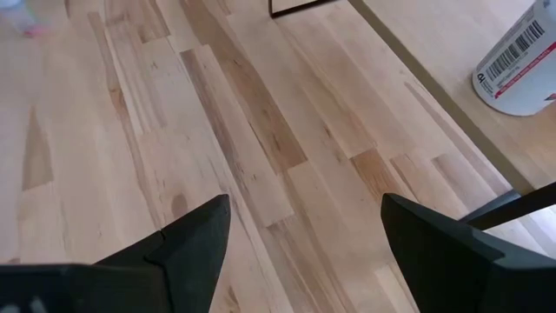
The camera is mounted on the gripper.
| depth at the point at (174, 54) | 39.4 cm |
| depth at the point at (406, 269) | 8.9 cm |
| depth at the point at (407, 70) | 40.0 cm |
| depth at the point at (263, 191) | 31.0 cm |
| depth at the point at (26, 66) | 37.2 cm |
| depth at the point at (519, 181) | 17.2 cm |
